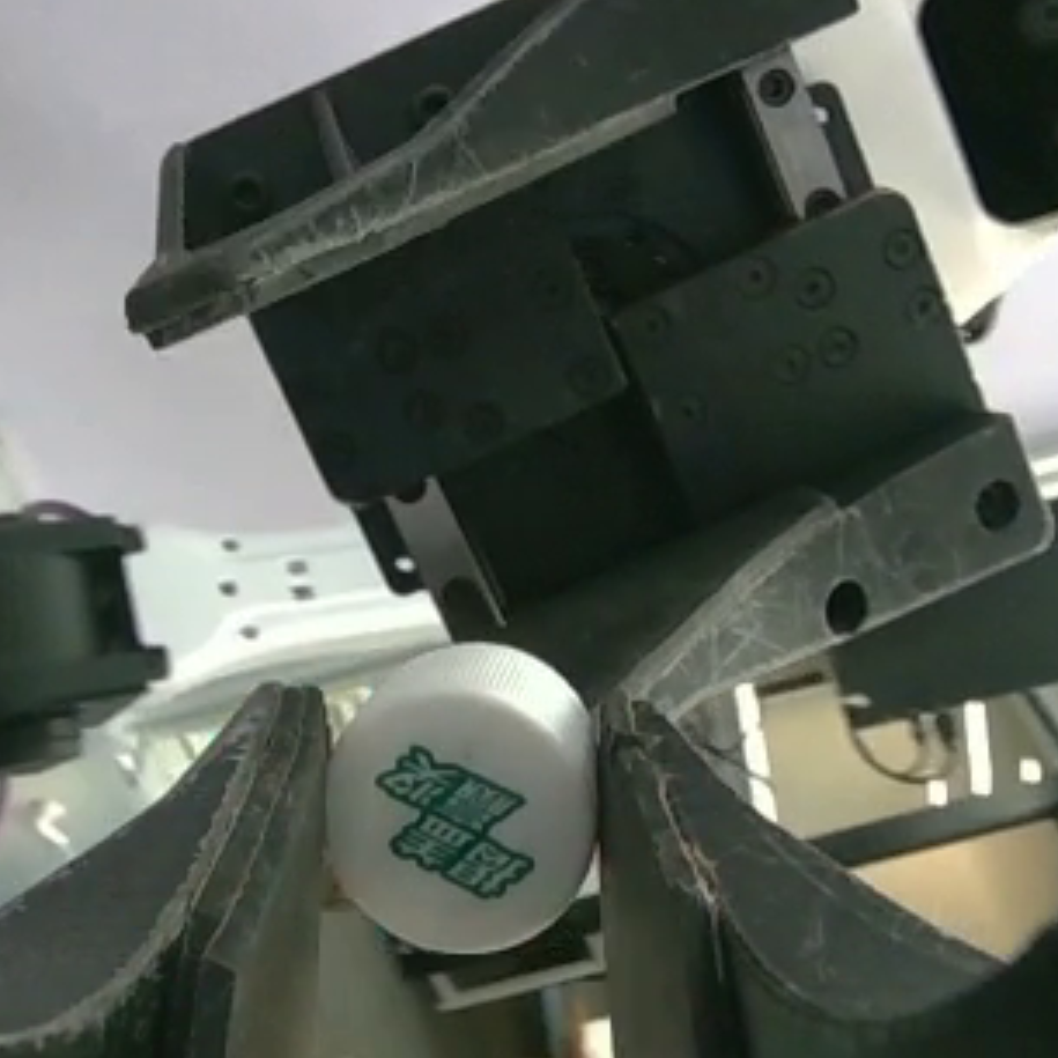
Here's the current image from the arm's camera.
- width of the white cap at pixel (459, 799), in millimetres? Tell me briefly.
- 21 millimeters, roughly.
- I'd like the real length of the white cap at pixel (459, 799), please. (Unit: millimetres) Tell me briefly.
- It comes to about 30 millimeters.
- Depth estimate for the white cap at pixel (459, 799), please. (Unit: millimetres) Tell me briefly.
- Its depth is about 133 millimeters.
